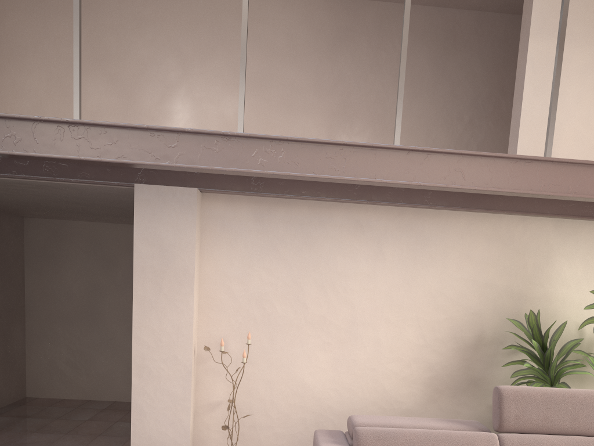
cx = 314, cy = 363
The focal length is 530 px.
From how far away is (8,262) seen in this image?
5.54 m

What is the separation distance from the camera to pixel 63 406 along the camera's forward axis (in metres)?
5.76

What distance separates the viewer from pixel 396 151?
292 centimetres

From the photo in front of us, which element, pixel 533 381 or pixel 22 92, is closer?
pixel 533 381

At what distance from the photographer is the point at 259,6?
510 centimetres

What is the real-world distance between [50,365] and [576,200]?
5.54 m

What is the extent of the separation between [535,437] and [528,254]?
1487 millimetres

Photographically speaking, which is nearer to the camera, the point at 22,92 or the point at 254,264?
the point at 254,264

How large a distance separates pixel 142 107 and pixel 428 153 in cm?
350

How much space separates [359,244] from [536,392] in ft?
5.07

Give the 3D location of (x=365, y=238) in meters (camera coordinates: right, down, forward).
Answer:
(0.35, -0.87, 3.68)

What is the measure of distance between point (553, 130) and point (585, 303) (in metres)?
1.39

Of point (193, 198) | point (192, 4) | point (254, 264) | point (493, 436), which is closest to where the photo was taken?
point (493, 436)

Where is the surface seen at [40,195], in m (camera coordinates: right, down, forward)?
(-2.14, -1.32, 4.12)

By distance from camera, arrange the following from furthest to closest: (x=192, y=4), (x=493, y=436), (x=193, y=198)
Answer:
(x=192, y=4) → (x=193, y=198) → (x=493, y=436)

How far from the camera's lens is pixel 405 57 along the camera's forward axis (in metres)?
2.86

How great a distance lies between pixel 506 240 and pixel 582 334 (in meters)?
0.91

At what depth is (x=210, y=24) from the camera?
510 centimetres

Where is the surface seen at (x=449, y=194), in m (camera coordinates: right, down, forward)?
(0.94, -1.18, 3.65)

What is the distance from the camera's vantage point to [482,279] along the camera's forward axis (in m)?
3.76

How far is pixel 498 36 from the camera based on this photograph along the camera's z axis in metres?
5.26

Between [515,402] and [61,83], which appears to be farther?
[61,83]

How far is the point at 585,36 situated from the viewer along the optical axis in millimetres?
3664
